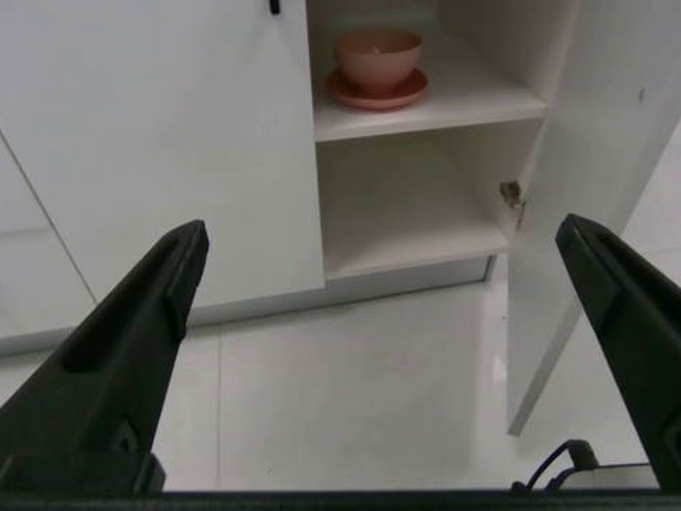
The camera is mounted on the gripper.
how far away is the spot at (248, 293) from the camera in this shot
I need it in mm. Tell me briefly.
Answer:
Roughly 798 mm.
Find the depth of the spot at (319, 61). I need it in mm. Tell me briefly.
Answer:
Somewhere near 835 mm.
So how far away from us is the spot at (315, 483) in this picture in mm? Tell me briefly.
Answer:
Estimated at 680 mm.
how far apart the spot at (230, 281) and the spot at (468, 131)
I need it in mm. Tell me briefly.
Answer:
About 568 mm.
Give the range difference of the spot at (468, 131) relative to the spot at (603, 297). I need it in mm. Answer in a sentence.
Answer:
The spot at (468, 131) is 856 mm farther back.
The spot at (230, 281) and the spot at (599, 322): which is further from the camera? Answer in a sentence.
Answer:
I think the spot at (230, 281).
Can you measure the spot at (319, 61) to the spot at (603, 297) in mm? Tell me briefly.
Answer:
Estimated: 815 mm.
